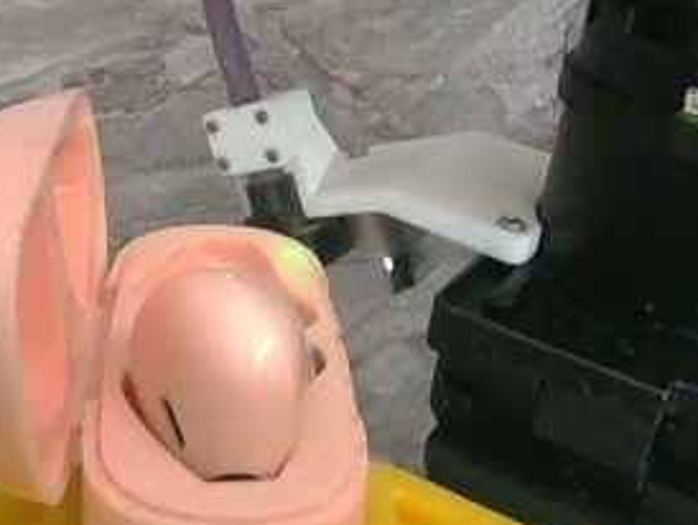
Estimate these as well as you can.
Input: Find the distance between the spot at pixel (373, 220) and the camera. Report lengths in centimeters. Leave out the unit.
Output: 22.7
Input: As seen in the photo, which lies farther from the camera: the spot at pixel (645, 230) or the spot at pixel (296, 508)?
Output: spot at pixel (645, 230)
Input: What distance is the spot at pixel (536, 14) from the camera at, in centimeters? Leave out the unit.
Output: 51.5
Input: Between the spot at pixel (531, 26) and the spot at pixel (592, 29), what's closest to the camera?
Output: spot at pixel (592, 29)
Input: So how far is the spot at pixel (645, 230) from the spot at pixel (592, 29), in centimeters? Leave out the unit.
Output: 3.9
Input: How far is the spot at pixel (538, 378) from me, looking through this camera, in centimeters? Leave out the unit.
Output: 18.4
